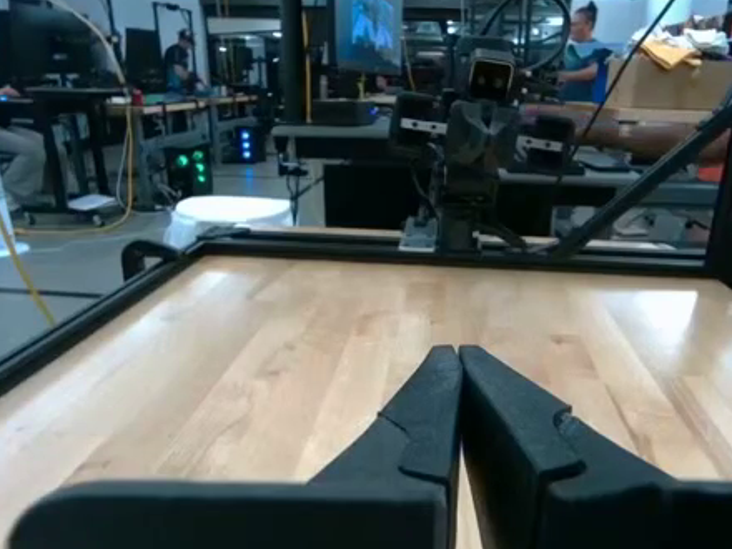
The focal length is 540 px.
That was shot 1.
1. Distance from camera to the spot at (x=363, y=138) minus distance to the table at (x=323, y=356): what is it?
approximately 684 mm
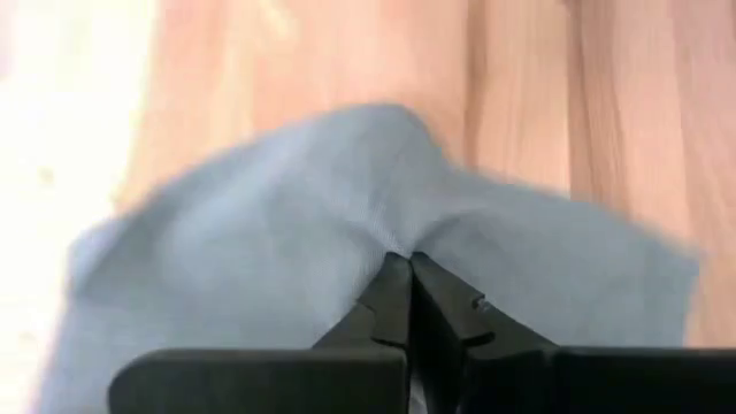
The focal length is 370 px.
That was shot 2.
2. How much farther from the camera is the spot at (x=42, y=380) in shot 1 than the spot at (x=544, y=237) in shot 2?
338 mm
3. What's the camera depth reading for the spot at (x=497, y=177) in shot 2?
approximately 182 mm
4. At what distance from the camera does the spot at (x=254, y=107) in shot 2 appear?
approximately 218 mm
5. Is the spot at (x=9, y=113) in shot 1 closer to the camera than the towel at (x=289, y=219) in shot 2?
no
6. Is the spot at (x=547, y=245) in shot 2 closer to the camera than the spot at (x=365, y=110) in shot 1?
yes
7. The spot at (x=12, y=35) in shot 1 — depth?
approximately 3457 mm
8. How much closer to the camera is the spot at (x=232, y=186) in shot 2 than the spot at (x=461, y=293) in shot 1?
509 mm
